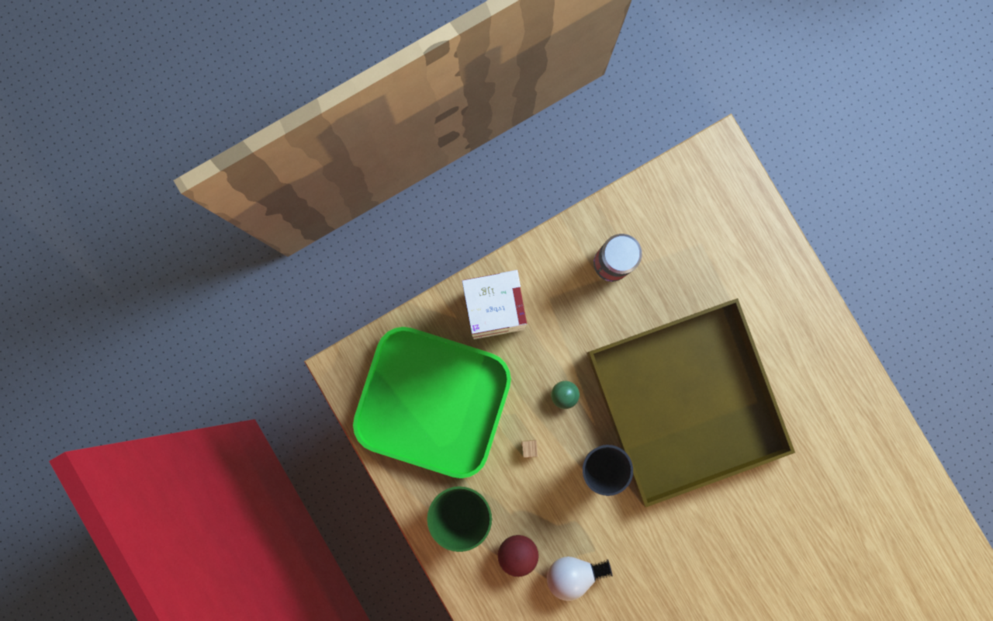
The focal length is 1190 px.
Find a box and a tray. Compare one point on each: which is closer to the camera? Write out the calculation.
Box: pixel (494, 304), depth ≈ 149.7 cm
Tray: pixel (690, 402), depth ≈ 167.9 cm
Comparison: 149.7 < 167.9
Answer: box
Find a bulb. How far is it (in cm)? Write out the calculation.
Location: (575, 577)
Edge pixels: (547, 578), (603, 578)
Span in the image = 603 − 547 = 56 px
Physical span ≈ 8.1 cm
Depth = focal length × physical span ÷ span in the image = 1190 × 8.1 ÷ 56 = 172.1 cm
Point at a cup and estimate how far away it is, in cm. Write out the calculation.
Location: (459, 518)
Edge pixels: (427, 519), (491, 519)
Span in the image = 491 − 427 = 64 px
Physical span ≈ 8.8 cm
Depth = focal length × physical span ÷ span in the image = 1190 × 8.8 ÷ 64 = 163.6 cm
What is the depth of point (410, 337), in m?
1.683
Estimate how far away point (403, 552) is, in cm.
231.9
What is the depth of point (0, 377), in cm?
233.5
